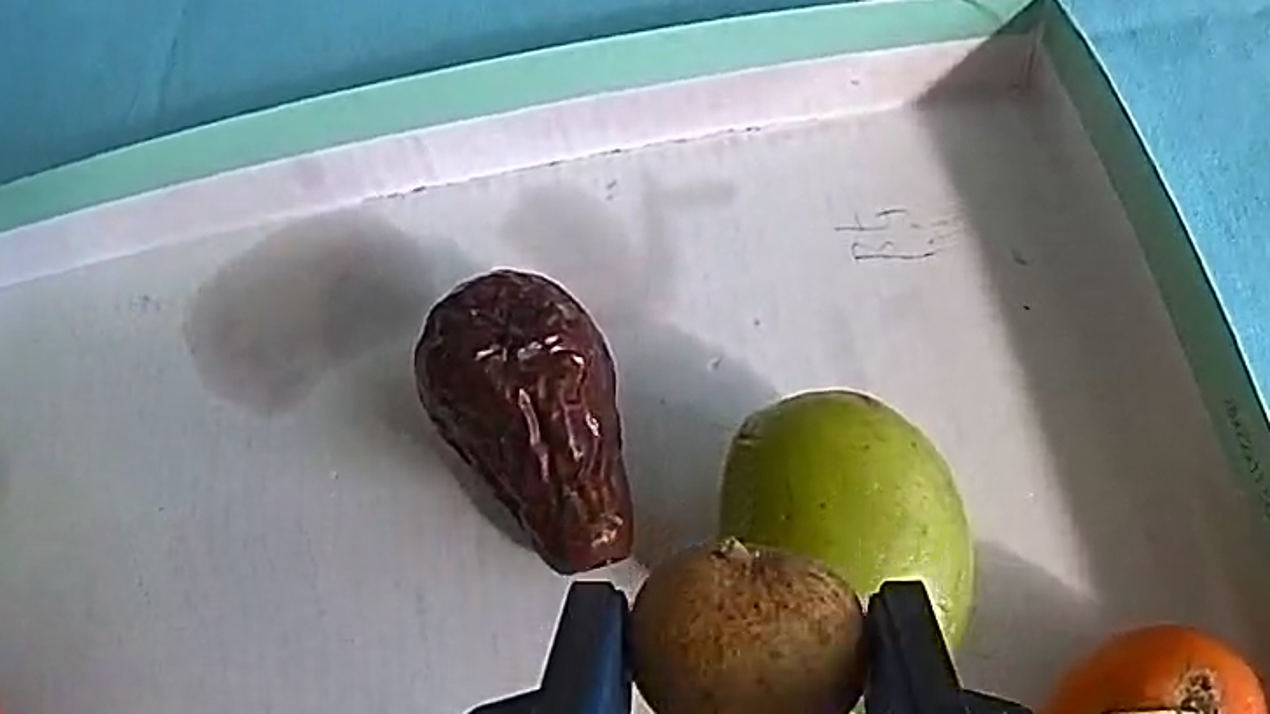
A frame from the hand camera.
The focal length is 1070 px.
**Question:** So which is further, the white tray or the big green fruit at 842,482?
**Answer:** the white tray

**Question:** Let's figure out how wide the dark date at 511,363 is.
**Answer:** about 0.030 m

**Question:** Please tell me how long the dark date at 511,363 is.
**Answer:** about 0.054 m

